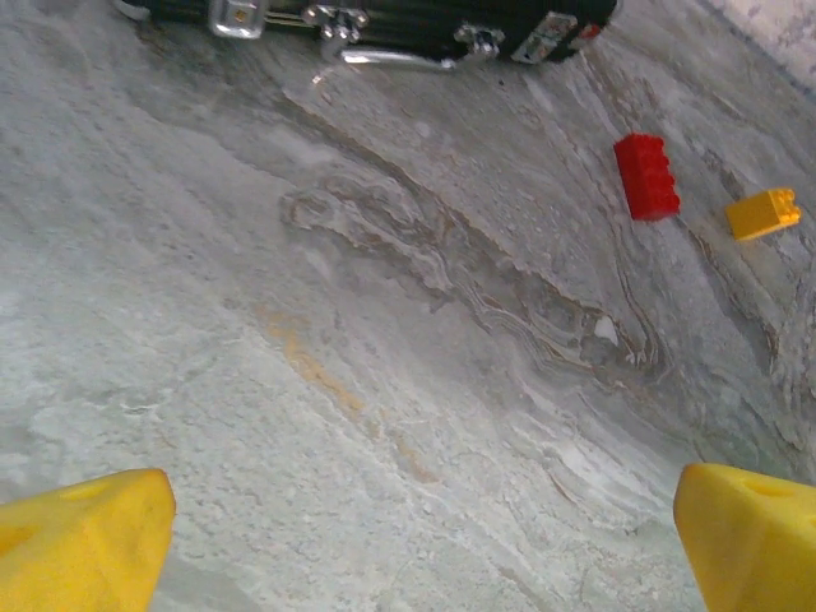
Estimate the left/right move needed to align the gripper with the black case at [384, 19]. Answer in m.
Probably 0.020 m left.
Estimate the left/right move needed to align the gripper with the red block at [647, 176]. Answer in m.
Probably 0.169 m right.
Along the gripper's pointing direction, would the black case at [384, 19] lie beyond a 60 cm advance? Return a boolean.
false
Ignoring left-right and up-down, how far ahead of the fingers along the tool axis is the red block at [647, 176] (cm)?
I'd say 31.0 cm.
